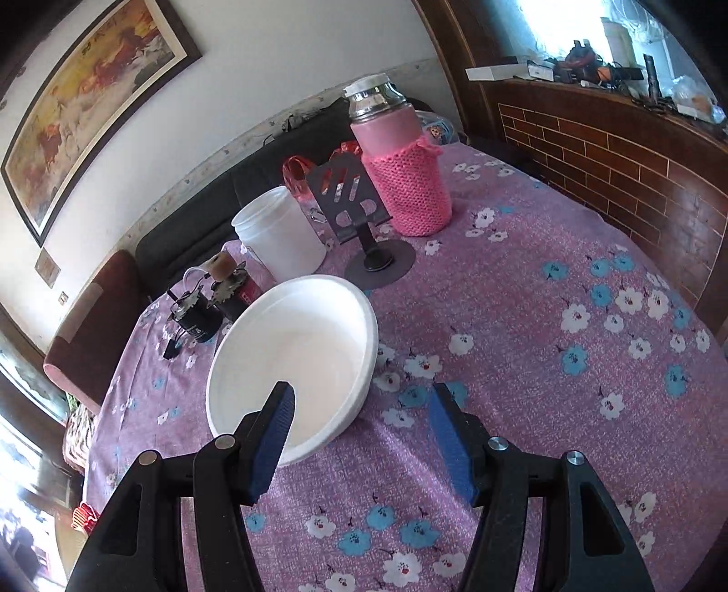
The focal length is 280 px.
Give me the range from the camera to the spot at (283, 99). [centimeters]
114.8
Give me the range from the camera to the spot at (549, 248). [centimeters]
21.3
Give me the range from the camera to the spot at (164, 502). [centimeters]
4.9
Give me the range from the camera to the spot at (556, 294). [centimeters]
18.8
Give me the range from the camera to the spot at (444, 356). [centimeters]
20.4
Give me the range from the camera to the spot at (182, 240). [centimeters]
127.9
